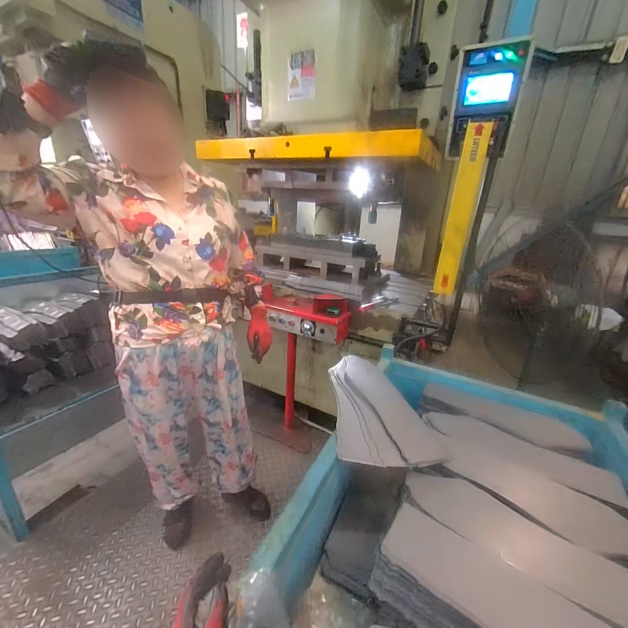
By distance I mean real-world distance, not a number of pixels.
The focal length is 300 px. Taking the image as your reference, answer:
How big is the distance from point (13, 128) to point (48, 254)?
6.372 feet

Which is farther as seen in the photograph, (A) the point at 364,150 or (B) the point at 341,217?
(B) the point at 341,217

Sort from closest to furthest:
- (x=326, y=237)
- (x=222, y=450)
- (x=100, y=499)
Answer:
1. (x=222, y=450)
2. (x=100, y=499)
3. (x=326, y=237)

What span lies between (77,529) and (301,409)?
1002mm

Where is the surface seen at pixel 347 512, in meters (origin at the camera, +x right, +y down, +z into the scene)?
(0.084, 0.494, 0.743)

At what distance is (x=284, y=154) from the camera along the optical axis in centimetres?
135.4

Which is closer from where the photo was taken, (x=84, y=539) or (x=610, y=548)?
(x=610, y=548)

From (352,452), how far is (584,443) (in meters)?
0.66

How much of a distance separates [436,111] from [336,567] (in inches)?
67.88

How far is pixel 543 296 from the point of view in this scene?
4.362 feet

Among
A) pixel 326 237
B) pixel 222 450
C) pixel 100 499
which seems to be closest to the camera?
pixel 222 450

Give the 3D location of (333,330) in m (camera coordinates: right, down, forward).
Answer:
(0.083, 0.072, 1.254)

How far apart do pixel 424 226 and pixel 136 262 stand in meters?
1.61

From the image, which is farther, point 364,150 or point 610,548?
point 364,150

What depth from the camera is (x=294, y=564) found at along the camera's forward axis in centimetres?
54.5

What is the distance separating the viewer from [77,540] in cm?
103.6

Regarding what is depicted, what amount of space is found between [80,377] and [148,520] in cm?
64.7

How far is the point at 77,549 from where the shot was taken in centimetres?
101.3

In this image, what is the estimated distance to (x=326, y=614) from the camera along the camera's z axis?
0.62 metres

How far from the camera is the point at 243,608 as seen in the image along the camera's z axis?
1.340ft

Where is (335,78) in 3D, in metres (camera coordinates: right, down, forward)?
(0.089, -0.995, 1.258)

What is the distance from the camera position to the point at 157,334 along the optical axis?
0.76 m

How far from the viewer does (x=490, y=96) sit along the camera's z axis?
1.12 metres
